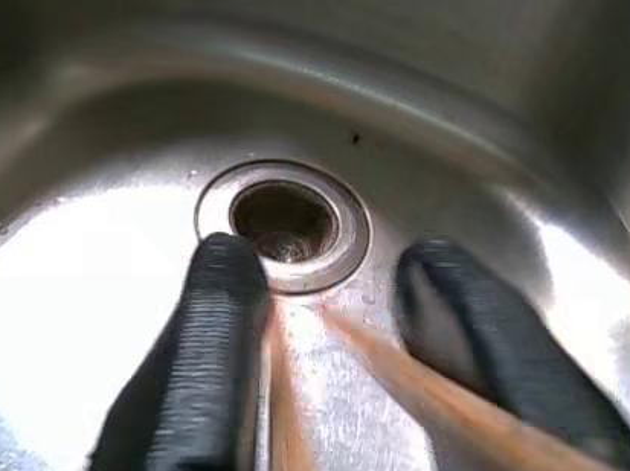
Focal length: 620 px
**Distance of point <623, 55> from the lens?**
32.4 cm

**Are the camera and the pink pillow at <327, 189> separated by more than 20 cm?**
pink pillow not visible

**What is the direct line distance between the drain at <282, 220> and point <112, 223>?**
9.9 cm

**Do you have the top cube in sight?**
no

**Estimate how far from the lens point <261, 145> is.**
39.8 cm

